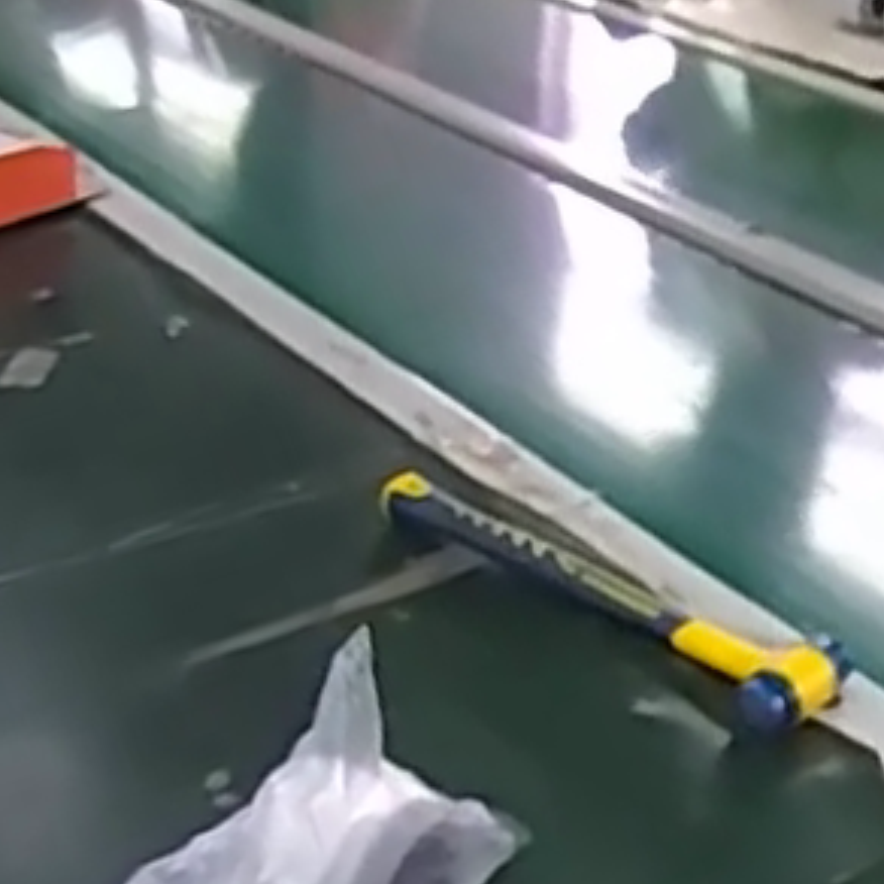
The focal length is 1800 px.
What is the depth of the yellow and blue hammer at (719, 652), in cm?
81.2
